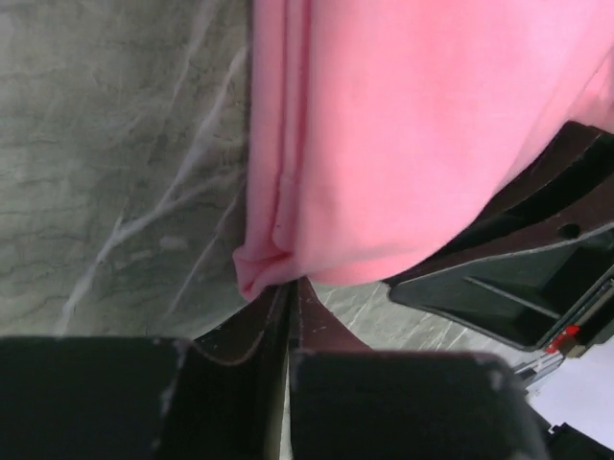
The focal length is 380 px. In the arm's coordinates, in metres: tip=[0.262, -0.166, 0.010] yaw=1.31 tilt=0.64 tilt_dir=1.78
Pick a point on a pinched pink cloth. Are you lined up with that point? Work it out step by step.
Pinched pink cloth: pixel (399, 109)
Spot straight below the gripper: (287, 273)
Gap right in the picture ~ 0.029 m
Gap up in the picture ~ 0.067 m
Picture right, in the arm's axes = (cos(yaw), sin(yaw)) = (cos(1.31), sin(1.31)) = (0.258, 0.966)
Picture up, in the arm's axes = (-sin(yaw), cos(yaw)) = (-0.966, 0.258)
Move = gap right * picture right + gap up * picture up = 0.029 * (0.258, 0.966) + 0.067 * (-0.966, 0.258) = (-0.057, 0.045) m
Target = tip + move = (0.262, -0.166) + (-0.057, 0.045) = (0.205, -0.121) m
Distance to move = sqrt((-0.057)**2 + 0.045**2) = 0.073 m
Lined up (within 0.02 m)? 0.073 >= 0.02, so no
